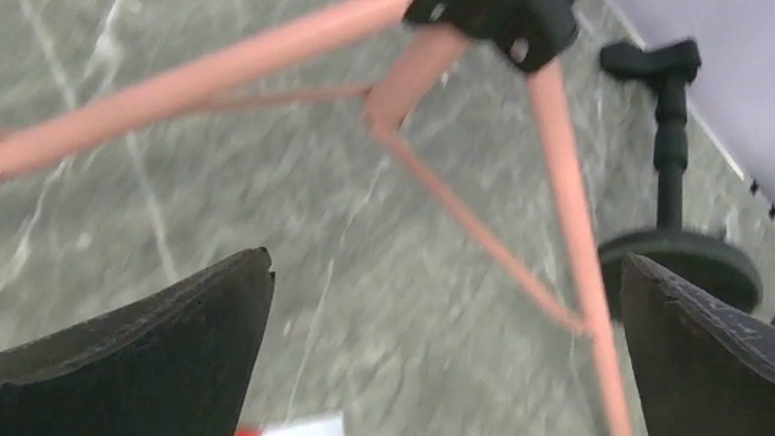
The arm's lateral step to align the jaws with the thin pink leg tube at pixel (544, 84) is 3.5 cm to the right.
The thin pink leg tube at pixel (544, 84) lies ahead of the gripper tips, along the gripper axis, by 11.0 cm.
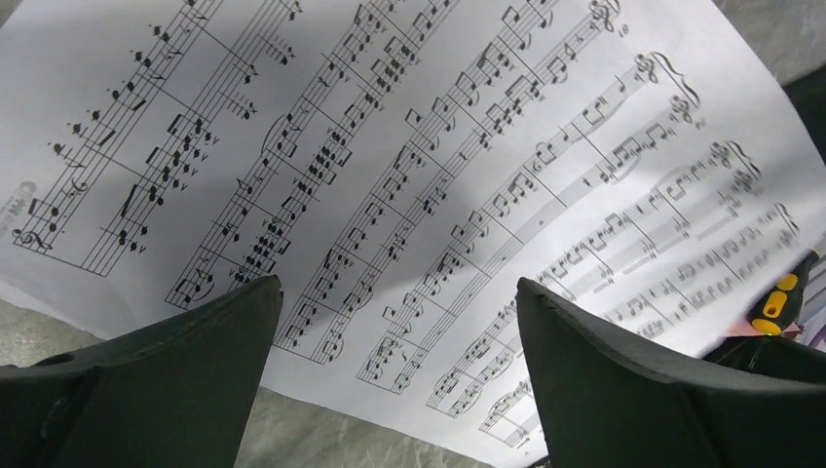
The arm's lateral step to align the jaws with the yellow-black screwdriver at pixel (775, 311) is 33.7 cm to the right.
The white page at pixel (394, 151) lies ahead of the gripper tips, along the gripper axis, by 4.8 cm.
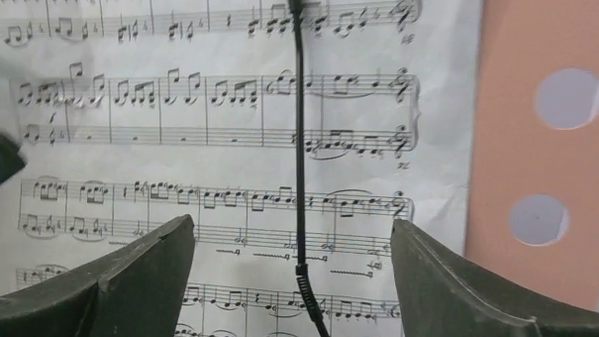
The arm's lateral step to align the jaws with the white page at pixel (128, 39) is 7.1 cm to the left.
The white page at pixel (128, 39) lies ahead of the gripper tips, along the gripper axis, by 7.9 cm.
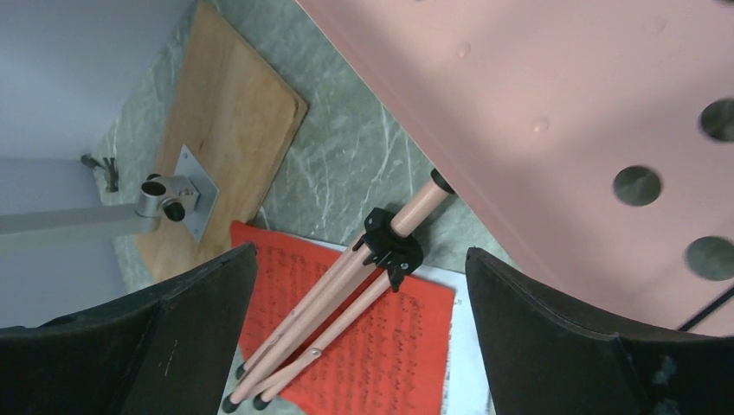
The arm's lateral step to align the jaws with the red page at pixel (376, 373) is 0.8 cm to the right.
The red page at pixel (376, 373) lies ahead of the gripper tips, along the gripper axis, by 3.0 cm.
